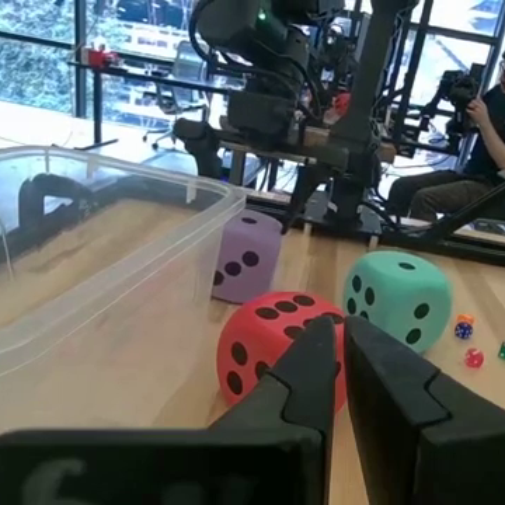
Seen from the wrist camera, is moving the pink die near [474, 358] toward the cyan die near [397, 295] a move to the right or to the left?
Left.
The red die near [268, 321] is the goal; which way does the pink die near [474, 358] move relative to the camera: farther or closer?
Closer.
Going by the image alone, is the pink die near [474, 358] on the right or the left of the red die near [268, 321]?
Right.
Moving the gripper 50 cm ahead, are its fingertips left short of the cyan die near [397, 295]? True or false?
False.
